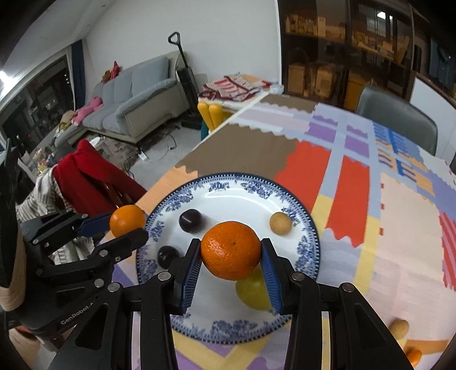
A laser rangefinder at the camera fires one pulse that strikes both the small tan fruit at (x=281, y=223) and the yellow-green fruit at (x=253, y=293). Does the reflection off the small tan fruit at (x=281, y=223) come back later? Return JSON.
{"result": "yes"}
Scanning the photo from top to bottom, which of the yellow-green fruit at (x=253, y=293) or the small tan fruit at (x=281, y=223) would you reach first? Return JSON.
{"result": "the small tan fruit"}
